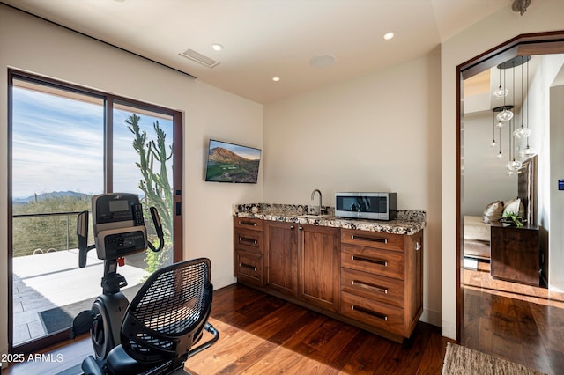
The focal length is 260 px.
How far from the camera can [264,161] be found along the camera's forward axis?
3984mm

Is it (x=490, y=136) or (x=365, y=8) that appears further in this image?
(x=490, y=136)

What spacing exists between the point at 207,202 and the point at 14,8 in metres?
2.29

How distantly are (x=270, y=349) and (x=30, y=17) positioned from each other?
3242 mm

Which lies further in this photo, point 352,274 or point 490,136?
point 490,136

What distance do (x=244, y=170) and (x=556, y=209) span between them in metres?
4.01

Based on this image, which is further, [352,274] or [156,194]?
[156,194]

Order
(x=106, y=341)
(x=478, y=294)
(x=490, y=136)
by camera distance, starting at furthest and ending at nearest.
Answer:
(x=490, y=136) → (x=478, y=294) → (x=106, y=341)

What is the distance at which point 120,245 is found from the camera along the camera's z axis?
5.01ft

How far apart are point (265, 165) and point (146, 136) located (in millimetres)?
1719

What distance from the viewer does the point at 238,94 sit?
11.8ft

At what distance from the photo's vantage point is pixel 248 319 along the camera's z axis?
257 cm

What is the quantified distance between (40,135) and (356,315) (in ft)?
10.3

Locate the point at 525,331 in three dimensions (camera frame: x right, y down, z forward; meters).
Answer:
(2.21, 1.31, 2.33)

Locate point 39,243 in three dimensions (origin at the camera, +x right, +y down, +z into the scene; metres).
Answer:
(-2.01, 0.46, 2.12)

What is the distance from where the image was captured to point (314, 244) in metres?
2.69

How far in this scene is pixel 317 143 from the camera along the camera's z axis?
3.39 meters

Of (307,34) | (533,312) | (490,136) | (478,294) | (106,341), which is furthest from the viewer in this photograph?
(490,136)

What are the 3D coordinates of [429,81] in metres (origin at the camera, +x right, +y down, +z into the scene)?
(1.46, -1.05, 2.54)

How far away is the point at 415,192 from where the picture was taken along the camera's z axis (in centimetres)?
262

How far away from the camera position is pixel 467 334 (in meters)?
2.29

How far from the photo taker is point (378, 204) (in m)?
2.56

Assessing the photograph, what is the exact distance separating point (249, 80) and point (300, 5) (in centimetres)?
139
